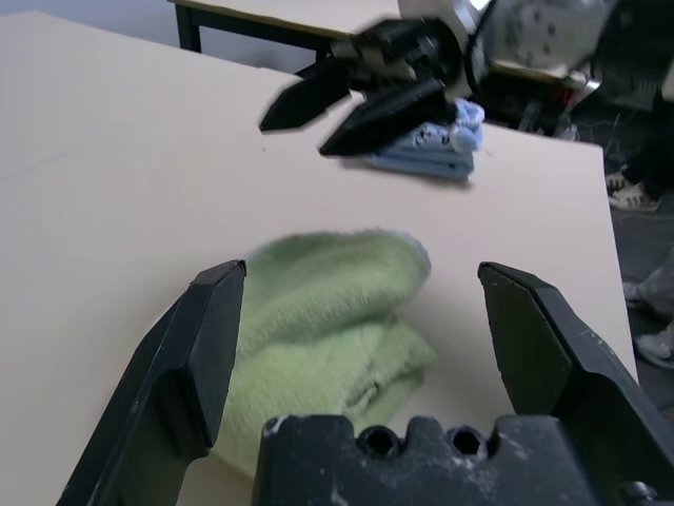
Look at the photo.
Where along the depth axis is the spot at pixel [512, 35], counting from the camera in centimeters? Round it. 23 cm
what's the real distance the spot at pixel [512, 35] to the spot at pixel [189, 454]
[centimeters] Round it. 26 cm
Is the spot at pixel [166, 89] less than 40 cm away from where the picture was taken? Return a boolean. false
